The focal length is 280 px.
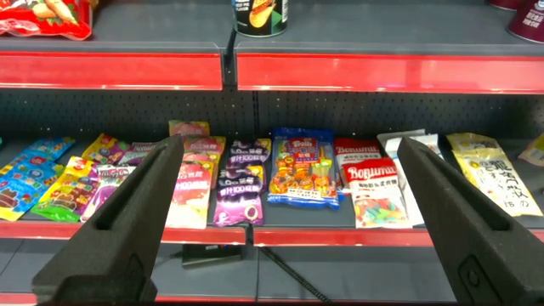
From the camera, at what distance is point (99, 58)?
30.3cm

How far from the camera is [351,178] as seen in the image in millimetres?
635

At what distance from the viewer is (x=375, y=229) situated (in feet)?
1.93

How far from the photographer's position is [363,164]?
25.63 inches

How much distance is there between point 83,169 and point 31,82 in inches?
16.22

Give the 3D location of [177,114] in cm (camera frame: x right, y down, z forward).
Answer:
(-25.0, -11.7, 73.2)

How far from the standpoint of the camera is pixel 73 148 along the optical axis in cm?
74.7

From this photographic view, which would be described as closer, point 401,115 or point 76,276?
point 76,276

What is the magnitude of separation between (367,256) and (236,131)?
0.60m

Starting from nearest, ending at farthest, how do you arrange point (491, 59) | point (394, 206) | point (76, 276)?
point (76, 276), point (491, 59), point (394, 206)

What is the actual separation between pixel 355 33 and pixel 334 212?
0.39 metres

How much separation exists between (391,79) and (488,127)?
0.65m

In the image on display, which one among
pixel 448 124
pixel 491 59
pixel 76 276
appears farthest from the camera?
pixel 448 124

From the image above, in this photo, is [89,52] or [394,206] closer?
[89,52]

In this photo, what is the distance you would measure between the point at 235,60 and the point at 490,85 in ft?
0.92

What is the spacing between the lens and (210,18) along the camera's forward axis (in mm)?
356

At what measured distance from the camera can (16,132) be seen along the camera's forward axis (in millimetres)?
780

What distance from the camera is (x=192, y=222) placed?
58.5 cm

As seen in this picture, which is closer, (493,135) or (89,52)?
(89,52)

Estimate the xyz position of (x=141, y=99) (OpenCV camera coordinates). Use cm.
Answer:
(-33.5, -15.1, 71.0)

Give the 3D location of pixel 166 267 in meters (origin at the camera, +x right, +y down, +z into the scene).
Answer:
(-0.330, 0.340, 0.864)

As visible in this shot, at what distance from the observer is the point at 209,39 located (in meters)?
0.31

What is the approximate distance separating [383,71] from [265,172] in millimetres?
414
